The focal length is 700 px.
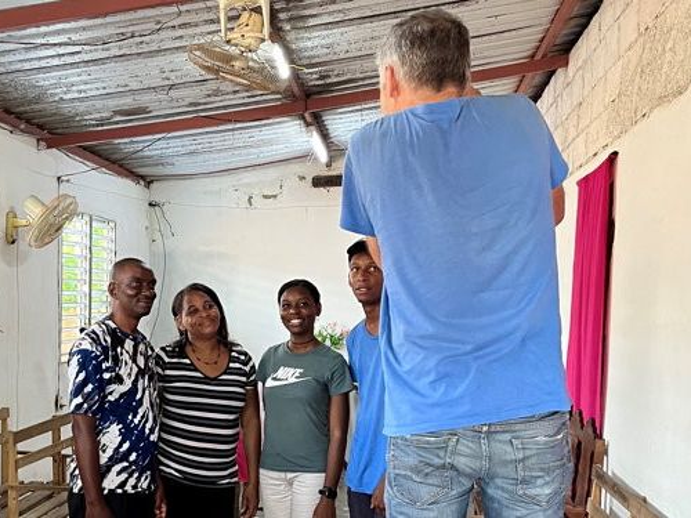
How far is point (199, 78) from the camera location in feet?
15.9

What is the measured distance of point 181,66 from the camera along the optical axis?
4595 mm

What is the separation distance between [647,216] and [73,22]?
3.11 metres

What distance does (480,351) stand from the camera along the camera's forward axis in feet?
3.45

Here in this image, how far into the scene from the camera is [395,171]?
3.67 ft

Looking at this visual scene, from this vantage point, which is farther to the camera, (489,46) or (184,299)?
(489,46)

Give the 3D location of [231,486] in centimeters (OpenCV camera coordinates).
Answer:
(-42, 85, 259)

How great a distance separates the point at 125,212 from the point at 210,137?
166 centimetres

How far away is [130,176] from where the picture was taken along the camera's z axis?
26.2 ft

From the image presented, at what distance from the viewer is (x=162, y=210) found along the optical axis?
340 inches

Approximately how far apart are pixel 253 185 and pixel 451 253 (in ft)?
25.3

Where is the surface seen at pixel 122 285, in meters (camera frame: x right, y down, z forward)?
(-0.82, 0.10, 2.56)

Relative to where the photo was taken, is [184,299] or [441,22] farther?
[184,299]

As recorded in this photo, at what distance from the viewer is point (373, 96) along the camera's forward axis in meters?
5.66

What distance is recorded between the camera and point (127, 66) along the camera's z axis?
4501 millimetres

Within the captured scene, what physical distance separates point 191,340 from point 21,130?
142 inches

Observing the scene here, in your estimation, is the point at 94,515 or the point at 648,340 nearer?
the point at 94,515

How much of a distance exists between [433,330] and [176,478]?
1.75m

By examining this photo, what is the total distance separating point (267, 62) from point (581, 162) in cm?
259

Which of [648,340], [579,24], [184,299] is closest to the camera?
[184,299]

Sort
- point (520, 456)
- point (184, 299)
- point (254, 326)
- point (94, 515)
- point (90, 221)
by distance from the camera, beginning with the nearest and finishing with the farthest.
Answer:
point (520, 456) → point (94, 515) → point (184, 299) → point (90, 221) → point (254, 326)

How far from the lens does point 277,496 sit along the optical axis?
2.59 metres

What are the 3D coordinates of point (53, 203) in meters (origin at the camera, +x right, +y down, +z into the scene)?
(-2.07, -0.39, 4.92)
